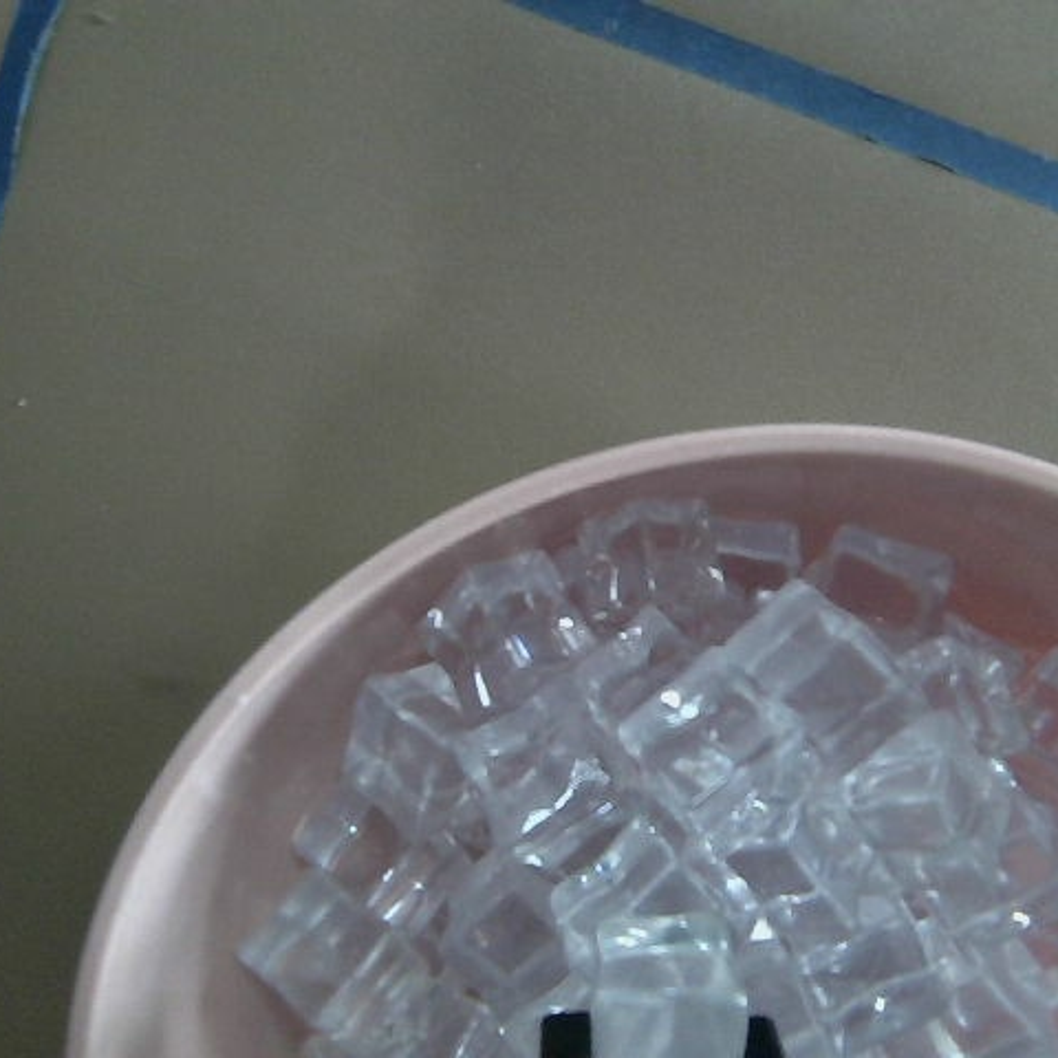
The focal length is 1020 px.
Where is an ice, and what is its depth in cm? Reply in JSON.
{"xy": [668, 997], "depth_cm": 14.9}
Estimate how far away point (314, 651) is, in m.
0.142
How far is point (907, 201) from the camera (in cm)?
22.5
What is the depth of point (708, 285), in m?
0.226
